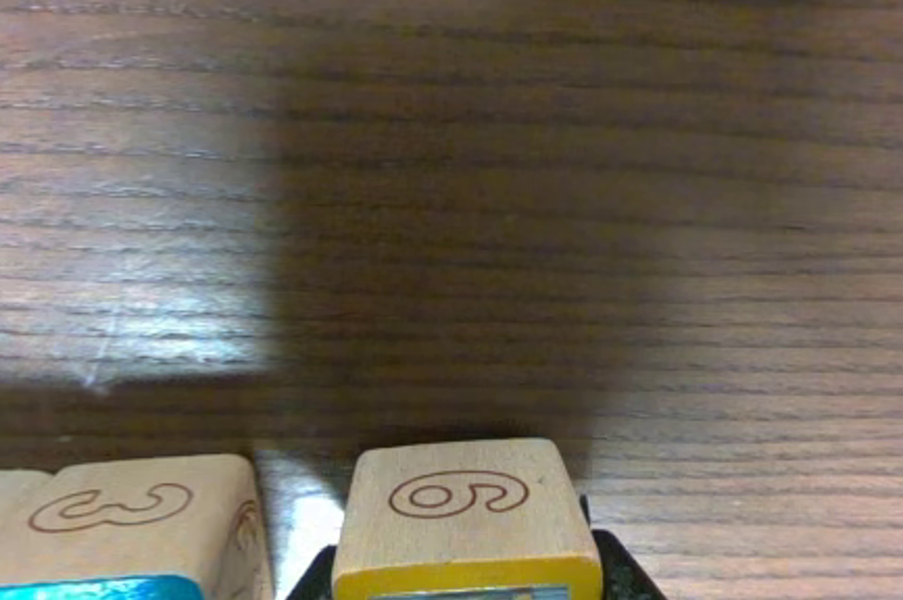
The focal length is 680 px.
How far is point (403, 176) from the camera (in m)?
0.092
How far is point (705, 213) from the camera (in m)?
0.097
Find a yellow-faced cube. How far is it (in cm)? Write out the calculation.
Location: (466, 565)
Edges: (334, 586), (601, 586)
Span in pixels = 601 - 334 = 267 px
Real span ≈ 3.0 cm
Depth = focal length * real span / span in pixels = 680 * 3.0 / 267 = 7.6 cm
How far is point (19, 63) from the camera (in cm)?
8.5
